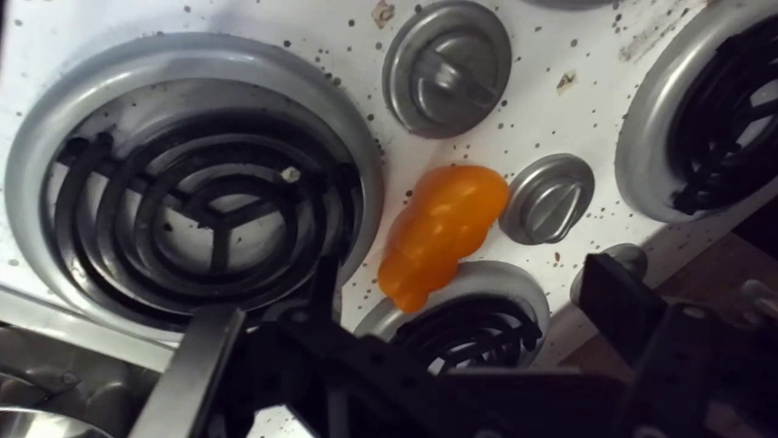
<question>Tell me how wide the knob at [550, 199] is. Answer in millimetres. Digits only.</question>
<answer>53</answer>
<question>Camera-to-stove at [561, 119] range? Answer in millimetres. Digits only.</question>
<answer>209</answer>
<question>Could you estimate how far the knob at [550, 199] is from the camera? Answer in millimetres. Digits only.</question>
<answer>222</answer>
